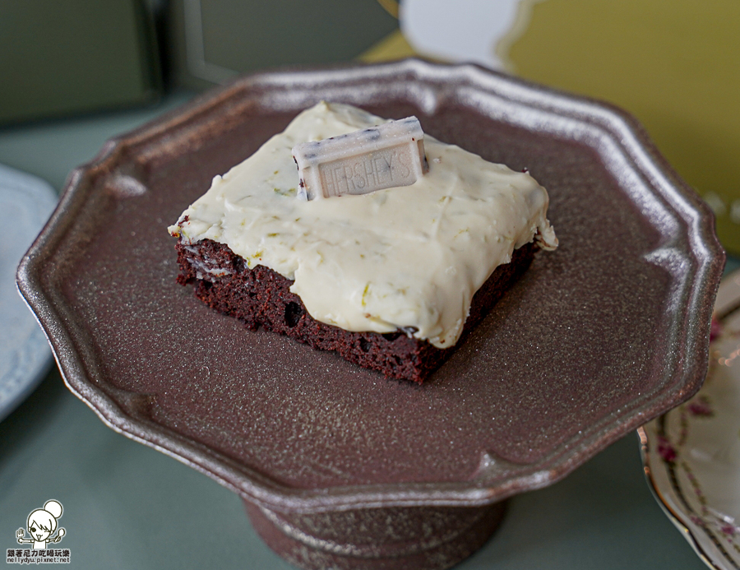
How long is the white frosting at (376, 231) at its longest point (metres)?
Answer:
About 0.097 m
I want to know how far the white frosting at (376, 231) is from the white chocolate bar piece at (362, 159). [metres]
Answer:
About 0.021 m
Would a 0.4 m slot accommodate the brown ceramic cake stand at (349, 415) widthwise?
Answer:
Yes
